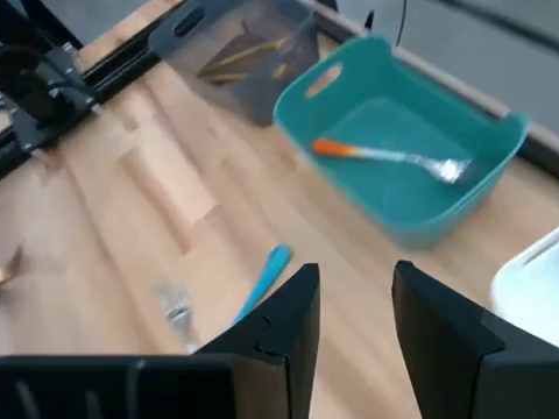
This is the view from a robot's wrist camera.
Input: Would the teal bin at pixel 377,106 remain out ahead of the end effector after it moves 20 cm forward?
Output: Yes.
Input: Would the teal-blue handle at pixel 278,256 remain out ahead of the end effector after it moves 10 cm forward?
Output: Yes.
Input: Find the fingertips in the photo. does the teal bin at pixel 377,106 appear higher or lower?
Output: Higher.
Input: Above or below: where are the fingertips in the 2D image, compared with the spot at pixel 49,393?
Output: Above.
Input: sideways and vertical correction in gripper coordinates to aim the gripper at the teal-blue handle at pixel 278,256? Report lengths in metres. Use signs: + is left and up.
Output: [0.056, -0.120]
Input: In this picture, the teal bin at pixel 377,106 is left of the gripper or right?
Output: right
